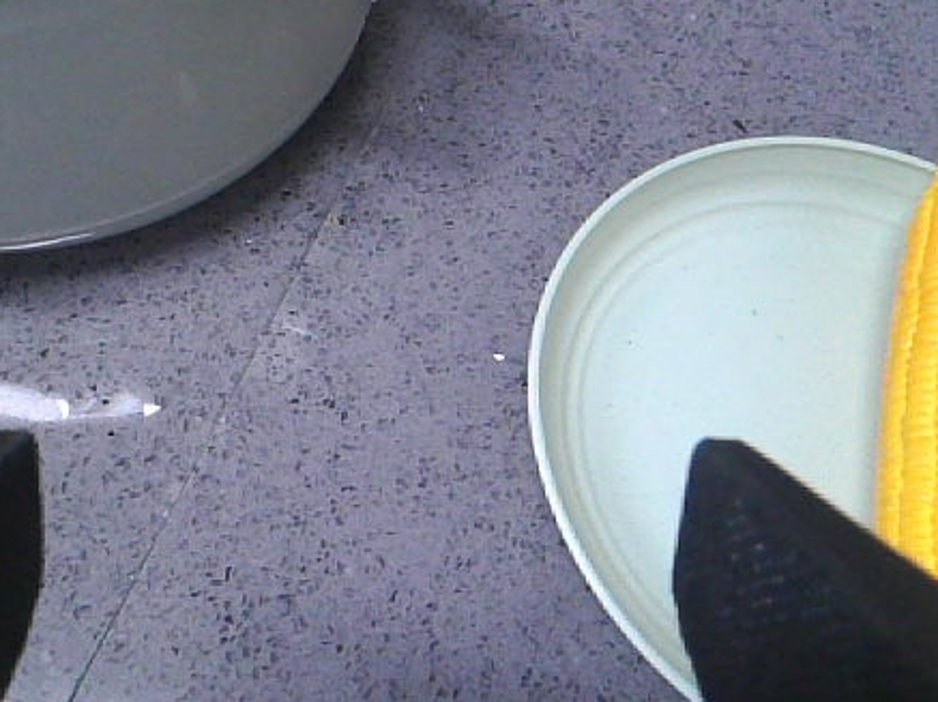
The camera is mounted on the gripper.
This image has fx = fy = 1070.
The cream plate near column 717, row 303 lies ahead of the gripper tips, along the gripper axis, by 22.2 cm.
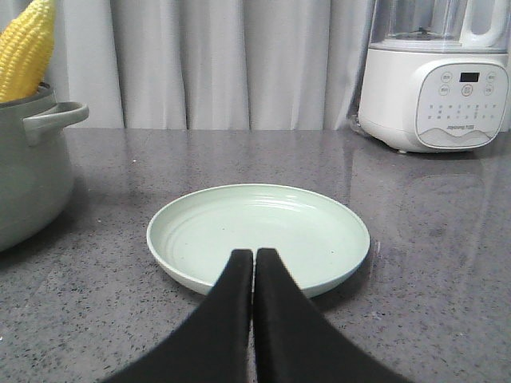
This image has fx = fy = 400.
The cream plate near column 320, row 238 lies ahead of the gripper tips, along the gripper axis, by 23.7 cm.
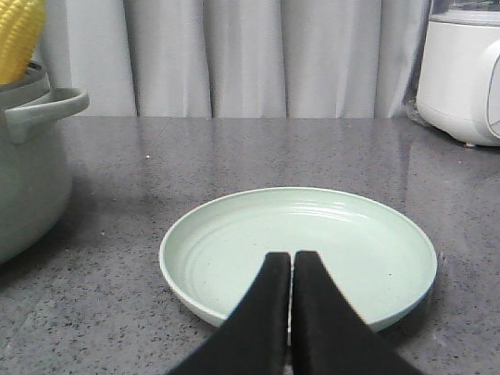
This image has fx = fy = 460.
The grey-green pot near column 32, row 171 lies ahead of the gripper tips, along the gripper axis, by 21.7 cm.
